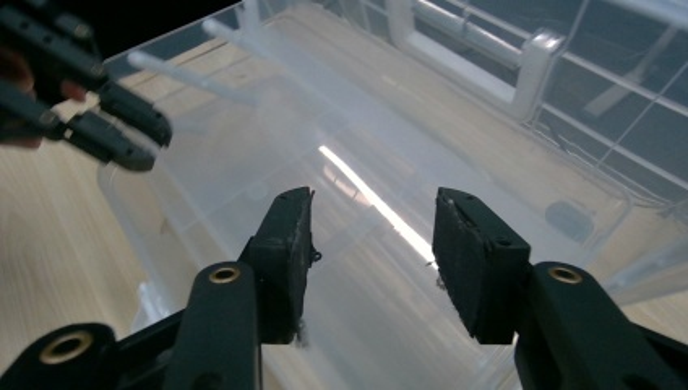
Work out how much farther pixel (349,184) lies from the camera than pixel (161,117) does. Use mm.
Just about 194 millimeters.
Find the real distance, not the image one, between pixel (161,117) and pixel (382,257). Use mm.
228 millimeters or so.
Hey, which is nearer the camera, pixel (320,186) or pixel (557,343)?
It looks like pixel (557,343) is nearer.
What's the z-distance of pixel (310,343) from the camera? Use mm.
I'd estimate 298 millimeters.
